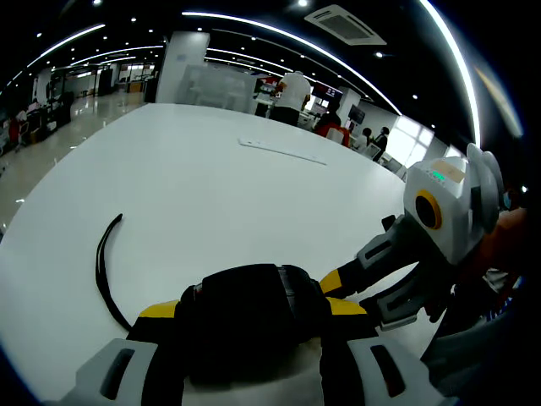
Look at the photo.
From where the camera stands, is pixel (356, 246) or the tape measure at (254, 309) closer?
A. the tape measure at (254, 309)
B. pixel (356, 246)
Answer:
A
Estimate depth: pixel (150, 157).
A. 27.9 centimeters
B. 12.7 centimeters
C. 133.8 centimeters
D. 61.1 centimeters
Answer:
A
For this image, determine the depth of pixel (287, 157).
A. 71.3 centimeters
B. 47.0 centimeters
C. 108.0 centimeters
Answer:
B
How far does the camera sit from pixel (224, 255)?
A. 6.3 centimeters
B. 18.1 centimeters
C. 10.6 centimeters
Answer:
B
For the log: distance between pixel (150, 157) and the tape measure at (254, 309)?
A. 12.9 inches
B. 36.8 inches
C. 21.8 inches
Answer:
A
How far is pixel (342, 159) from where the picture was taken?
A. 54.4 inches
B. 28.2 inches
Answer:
B
